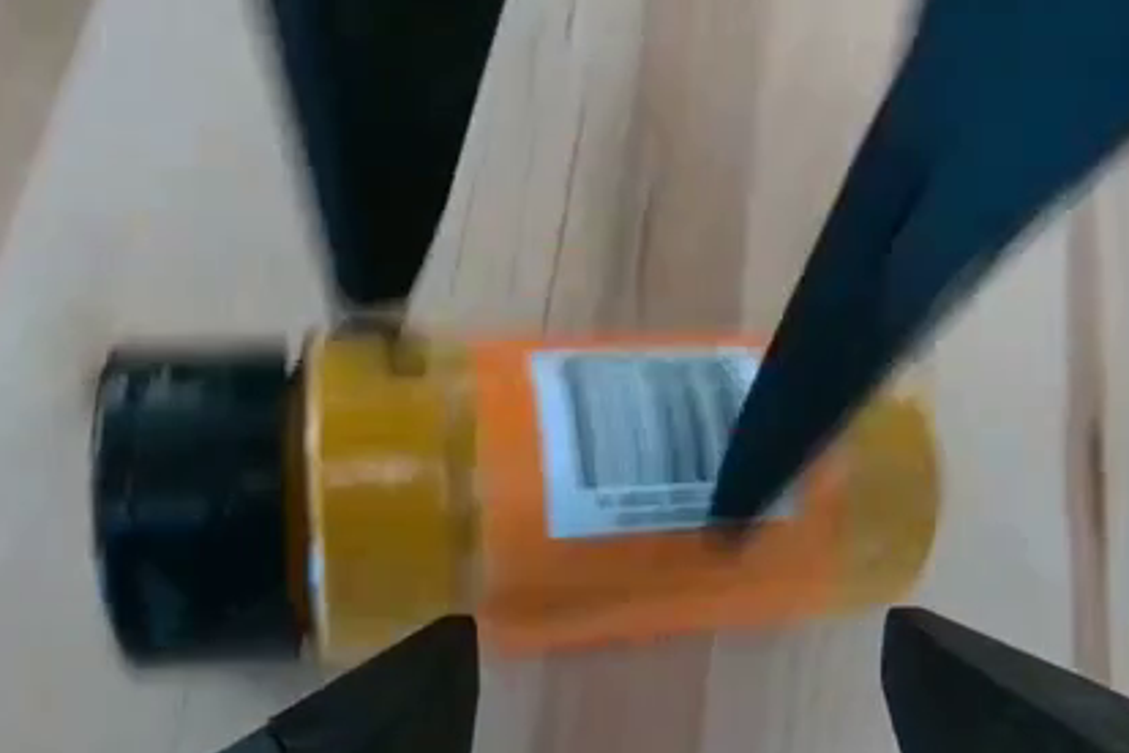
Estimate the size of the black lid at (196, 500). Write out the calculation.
Real size ≈ 4.0 cm
Edge pixels: (195, 354), (198, 659)
Size in the image = √((198 − 195)² + (659 − 354)²) = 305 px
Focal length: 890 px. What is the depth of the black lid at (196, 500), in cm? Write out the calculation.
Distance = focal length × real size ÷ size in the image = 890 × 4.0 ÷ 305 = 11.7 cm
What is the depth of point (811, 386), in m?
0.089
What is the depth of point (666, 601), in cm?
12.1
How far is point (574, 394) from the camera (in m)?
0.115
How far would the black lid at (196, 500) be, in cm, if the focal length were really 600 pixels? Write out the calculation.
Distance = focal length × real size ÷ size in the image = 600 × 4.0 ÷ 305 = 7.9 cm
